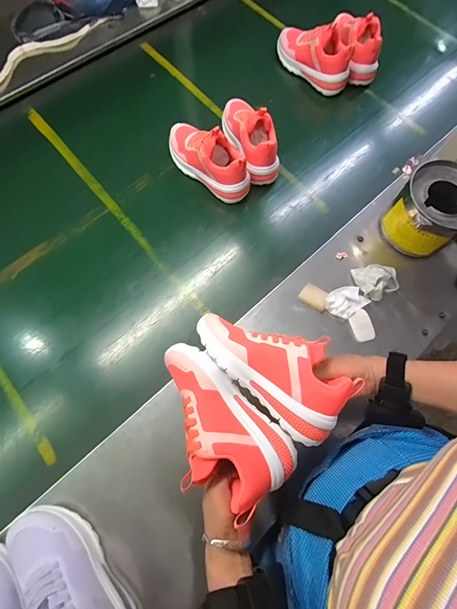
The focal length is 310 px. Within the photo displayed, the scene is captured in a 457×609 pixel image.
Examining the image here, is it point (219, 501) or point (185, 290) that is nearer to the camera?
point (219, 501)

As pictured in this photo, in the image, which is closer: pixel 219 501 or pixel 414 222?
pixel 219 501

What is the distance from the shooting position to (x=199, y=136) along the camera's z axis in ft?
2.038

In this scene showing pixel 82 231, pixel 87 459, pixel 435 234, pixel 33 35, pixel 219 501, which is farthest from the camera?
pixel 33 35

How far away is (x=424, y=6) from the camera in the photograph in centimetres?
119.4

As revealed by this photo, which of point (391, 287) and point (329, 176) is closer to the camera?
point (391, 287)

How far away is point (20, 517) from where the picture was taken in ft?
1.378

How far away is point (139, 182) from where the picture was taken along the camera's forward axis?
69.2 centimetres

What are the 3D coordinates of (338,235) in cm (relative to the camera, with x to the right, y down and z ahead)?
(22.3, -14.1, 62.3)

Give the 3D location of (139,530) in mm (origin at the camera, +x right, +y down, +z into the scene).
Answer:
(-133, 334, 456)

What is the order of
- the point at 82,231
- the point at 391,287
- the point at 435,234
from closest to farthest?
the point at 435,234 < the point at 391,287 < the point at 82,231

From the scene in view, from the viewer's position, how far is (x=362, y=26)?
0.723 m

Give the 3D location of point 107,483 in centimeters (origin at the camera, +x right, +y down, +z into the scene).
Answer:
(-18.5, 27.4, 47.1)

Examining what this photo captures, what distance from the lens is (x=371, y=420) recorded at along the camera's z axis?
0.430m

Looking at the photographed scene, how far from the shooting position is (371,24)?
721mm

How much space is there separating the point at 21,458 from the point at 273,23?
118.8 centimetres

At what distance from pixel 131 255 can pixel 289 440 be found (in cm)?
45.6

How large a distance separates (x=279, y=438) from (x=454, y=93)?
924 millimetres

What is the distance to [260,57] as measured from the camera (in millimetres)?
927

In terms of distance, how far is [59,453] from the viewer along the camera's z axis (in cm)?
50.5

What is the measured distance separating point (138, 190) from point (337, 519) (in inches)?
26.72

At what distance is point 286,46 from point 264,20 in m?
0.173

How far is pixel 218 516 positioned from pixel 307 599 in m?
0.124
